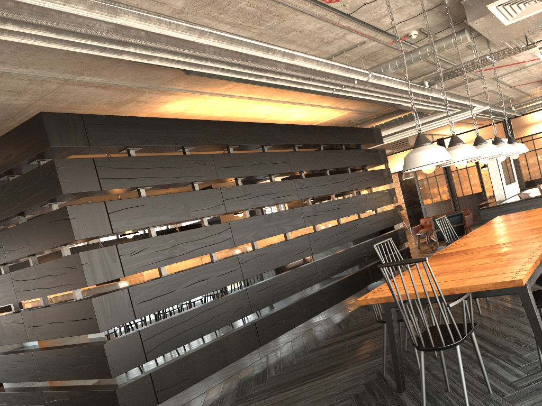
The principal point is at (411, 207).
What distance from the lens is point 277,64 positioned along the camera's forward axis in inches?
146

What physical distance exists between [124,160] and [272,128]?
2051mm

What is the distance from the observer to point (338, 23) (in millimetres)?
4061

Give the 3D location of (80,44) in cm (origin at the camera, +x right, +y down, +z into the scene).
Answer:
(-198, -98, 264)

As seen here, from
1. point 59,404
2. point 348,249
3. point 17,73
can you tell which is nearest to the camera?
point 17,73

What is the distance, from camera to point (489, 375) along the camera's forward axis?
315 centimetres

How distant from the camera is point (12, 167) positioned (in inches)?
151

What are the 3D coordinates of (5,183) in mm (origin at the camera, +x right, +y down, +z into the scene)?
(-3602, -211, 3909)

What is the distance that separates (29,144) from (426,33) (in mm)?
3780

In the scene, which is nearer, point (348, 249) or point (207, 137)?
point (207, 137)

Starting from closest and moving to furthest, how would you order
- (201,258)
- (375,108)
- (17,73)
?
(17,73)
(201,258)
(375,108)

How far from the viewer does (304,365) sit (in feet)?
14.4

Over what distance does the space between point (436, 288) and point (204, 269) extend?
2870 mm

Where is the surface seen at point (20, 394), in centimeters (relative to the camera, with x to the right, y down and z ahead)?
(-383, 184, 433)

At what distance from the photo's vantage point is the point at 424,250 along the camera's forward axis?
10.5 meters

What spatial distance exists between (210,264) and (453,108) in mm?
5101

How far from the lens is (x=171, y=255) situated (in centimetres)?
422

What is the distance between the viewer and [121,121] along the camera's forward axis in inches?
160

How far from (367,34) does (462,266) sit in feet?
8.80

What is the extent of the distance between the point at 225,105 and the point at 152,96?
40.9 inches

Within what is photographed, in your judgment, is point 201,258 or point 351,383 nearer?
point 351,383

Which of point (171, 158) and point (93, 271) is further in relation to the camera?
point (171, 158)

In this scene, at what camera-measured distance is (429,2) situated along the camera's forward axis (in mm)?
4118
